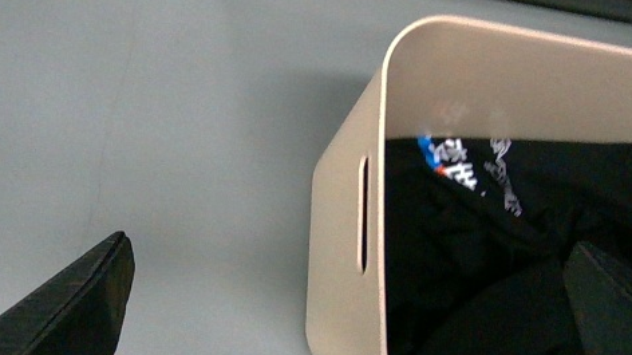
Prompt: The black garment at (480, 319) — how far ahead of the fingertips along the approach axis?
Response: about 0.241 m

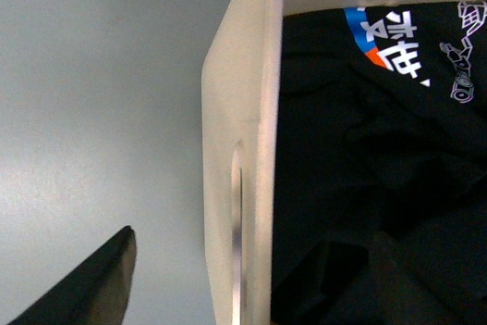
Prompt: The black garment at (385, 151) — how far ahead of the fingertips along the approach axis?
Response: about 0.156 m

